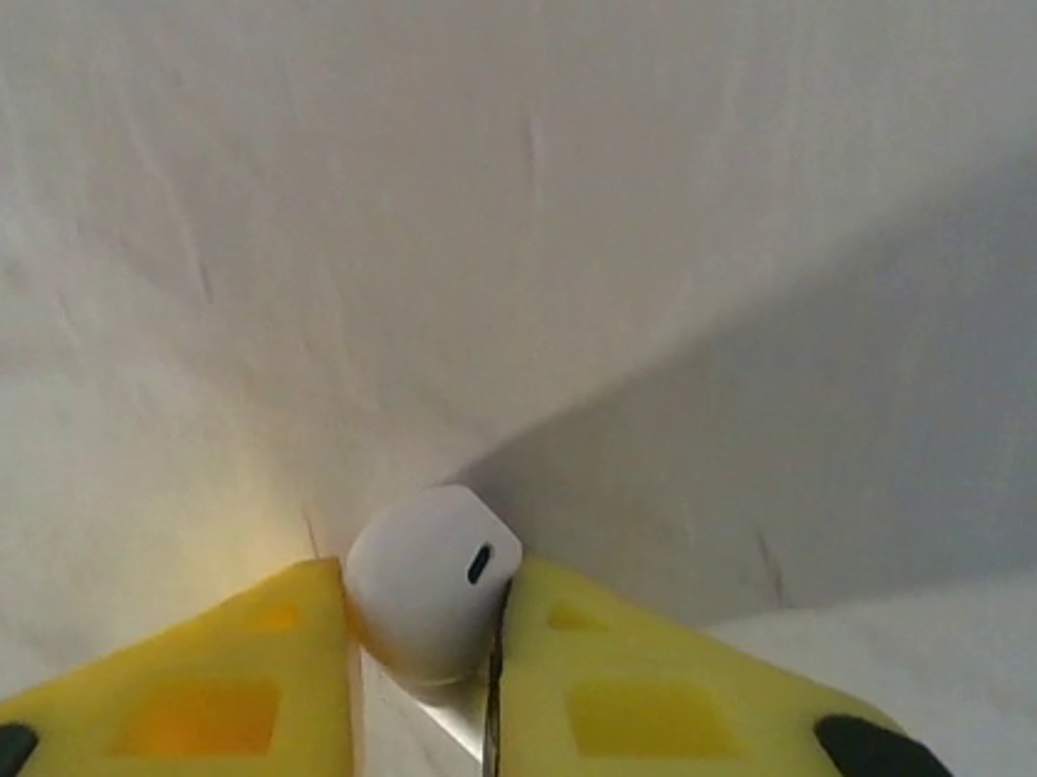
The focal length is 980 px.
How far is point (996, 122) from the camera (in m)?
0.077
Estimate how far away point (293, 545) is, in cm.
9.3
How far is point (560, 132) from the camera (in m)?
0.078
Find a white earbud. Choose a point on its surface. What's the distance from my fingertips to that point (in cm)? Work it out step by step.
Where the fingertips would meet: pixel (422, 622), depth ≈ 9.3 cm
White earbud: pixel (426, 575), depth ≈ 8.5 cm
Ahead = object depth - fingertip depth = 8.5 - 9.3 = -0.8 cm
Right of the fingertips ≈ 0.0 cm
Down from the fingertips ≈ -0.7 cm
Total distance = √(ahead² + right² + down²) = √((-0.8)² + 0.0² + (-0.7)²) = 1.1 cm
